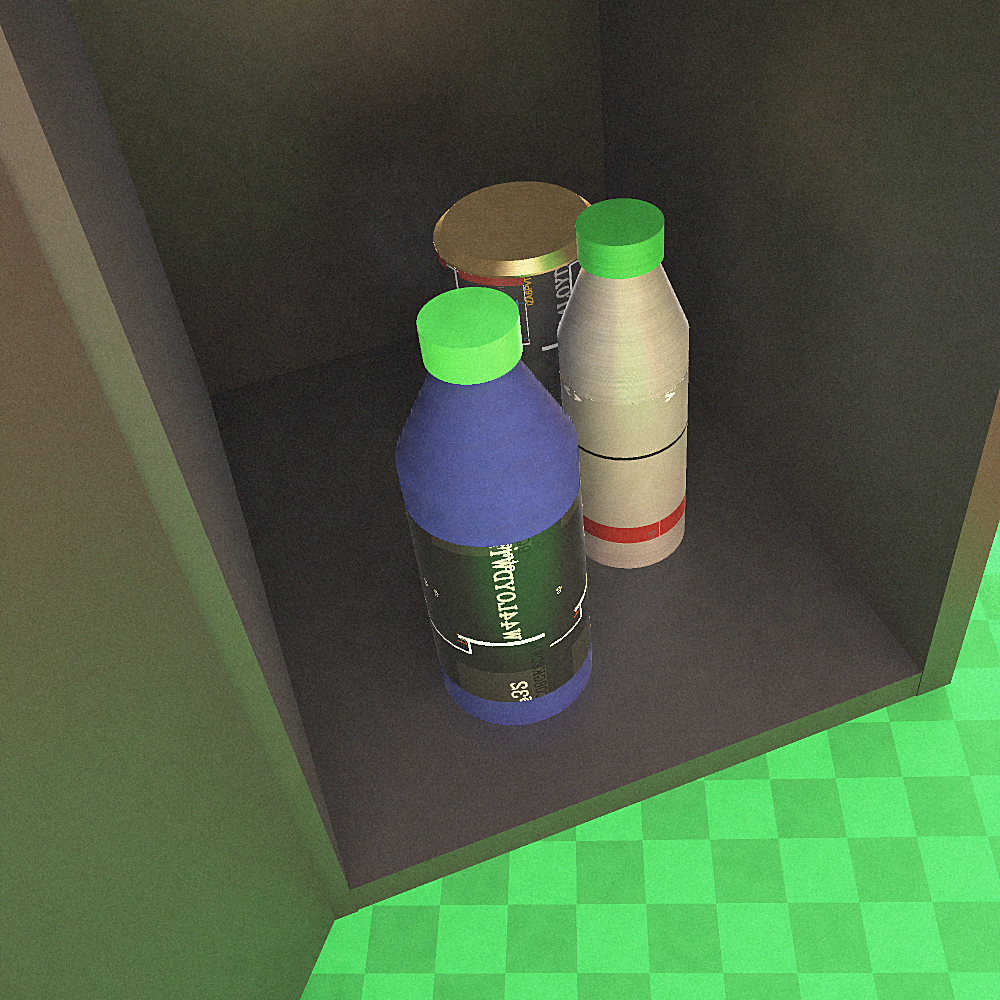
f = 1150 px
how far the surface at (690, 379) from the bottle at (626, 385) Just about 0.158 m.
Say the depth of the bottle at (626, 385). Looks like 0.410 m.
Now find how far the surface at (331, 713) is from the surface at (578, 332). My estimate is 0.172 m.
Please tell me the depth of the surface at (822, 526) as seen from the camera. Its depth is about 0.472 m.
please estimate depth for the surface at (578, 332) The depth is 0.408 m.
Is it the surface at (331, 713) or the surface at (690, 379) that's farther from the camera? the surface at (690, 379)
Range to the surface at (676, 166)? Somewhere near 0.498 m.
